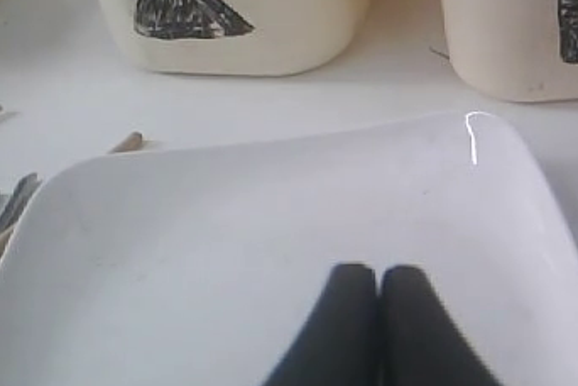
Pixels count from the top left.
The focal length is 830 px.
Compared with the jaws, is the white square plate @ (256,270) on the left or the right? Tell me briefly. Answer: Easy: left.
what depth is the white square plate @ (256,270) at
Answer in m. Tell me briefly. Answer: Approximately 0.332 m.
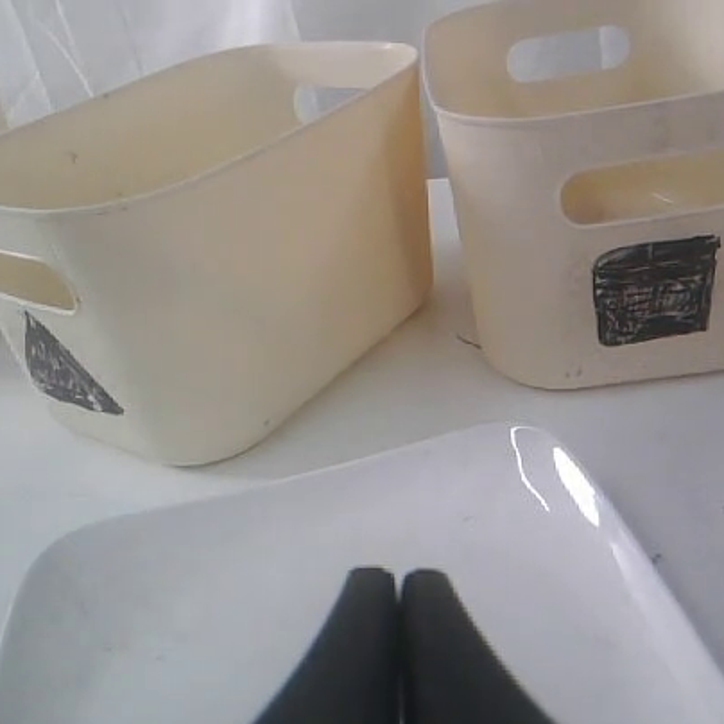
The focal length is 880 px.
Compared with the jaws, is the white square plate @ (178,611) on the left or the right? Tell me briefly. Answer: Easy: left.
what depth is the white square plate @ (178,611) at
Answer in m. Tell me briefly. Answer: Approximately 0.371 m.
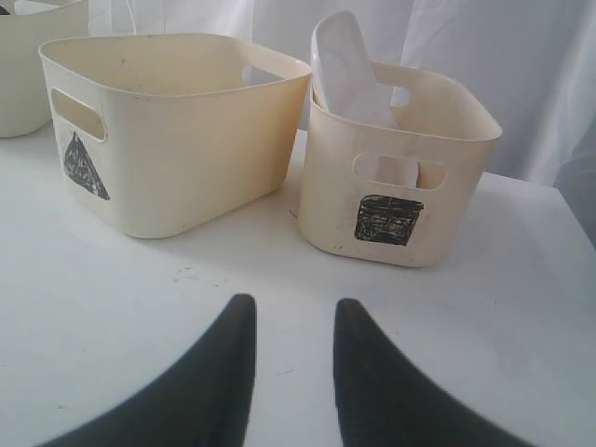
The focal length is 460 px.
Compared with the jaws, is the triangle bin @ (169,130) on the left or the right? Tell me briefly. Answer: Easy: left.
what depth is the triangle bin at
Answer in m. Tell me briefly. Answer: Approximately 0.374 m.
